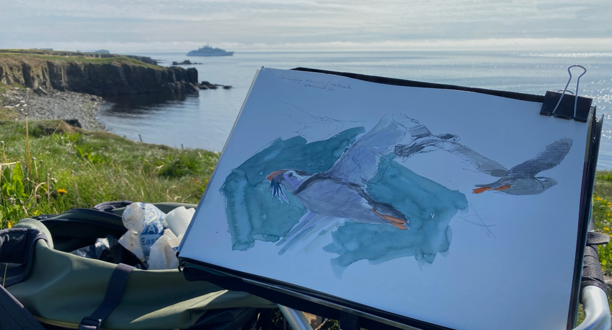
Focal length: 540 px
Quick check: the crumpled plastic bag @ (142,228) wider than 10 centimetres? No
Let me know the depth of the black binder clip. Use cm. Reply in plain English. Estimated at 48.9 centimetres.
Does the black binder clip surpass 10 centimetres in width? No
